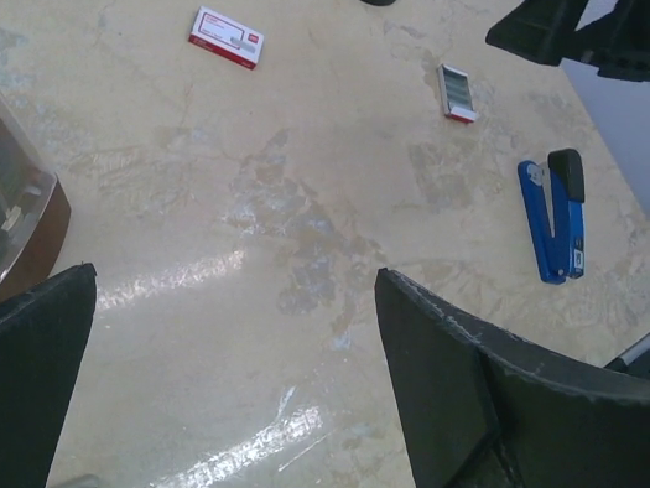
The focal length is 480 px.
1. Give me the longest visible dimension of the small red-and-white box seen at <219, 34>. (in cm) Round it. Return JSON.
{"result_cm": 7}
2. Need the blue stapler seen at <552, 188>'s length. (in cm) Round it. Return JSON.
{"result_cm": 14}
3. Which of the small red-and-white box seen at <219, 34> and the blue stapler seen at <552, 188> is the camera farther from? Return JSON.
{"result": "blue stapler"}
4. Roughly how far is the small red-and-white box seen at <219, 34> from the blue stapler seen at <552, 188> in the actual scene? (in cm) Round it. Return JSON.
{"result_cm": 41}
